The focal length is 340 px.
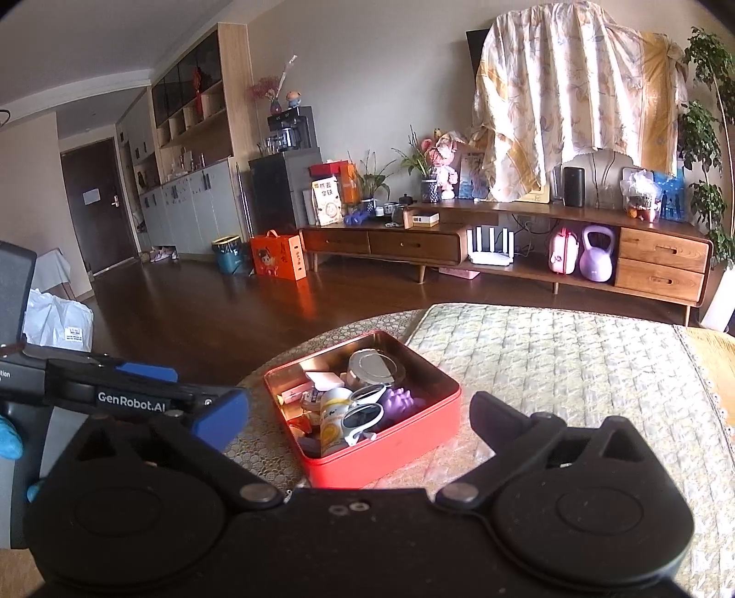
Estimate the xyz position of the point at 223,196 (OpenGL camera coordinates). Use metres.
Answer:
(-1.220, 1.052, -2.751)

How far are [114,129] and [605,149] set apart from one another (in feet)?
19.715

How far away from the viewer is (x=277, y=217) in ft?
8.030

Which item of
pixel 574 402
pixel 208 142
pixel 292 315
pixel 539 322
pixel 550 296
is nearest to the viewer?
pixel 574 402

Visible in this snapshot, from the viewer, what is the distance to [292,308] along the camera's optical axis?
6.618 ft

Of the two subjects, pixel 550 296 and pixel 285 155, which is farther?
pixel 285 155

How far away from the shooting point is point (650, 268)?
3.781 ft

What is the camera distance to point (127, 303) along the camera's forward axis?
106.08 inches

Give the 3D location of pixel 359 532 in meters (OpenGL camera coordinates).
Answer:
(0.000, -0.035, -0.047)

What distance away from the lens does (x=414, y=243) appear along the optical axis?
6.210ft

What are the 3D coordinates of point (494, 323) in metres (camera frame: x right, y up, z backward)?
(0.232, -0.015, -0.562)

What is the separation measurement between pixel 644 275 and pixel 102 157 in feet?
20.587

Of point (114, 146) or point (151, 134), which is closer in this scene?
point (151, 134)

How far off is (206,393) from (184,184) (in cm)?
367.2

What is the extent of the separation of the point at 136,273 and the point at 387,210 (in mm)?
3392

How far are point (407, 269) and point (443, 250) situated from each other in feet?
1.523

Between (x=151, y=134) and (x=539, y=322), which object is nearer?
(x=539, y=322)

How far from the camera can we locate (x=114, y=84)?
8.258 ft

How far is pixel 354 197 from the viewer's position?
2313 mm

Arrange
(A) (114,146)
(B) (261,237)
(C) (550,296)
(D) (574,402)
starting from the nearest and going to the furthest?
(D) (574,402)
(C) (550,296)
(B) (261,237)
(A) (114,146)

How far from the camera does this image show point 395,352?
1.531ft

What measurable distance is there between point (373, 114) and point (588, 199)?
145.2cm

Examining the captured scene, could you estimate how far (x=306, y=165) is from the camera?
2.294 metres
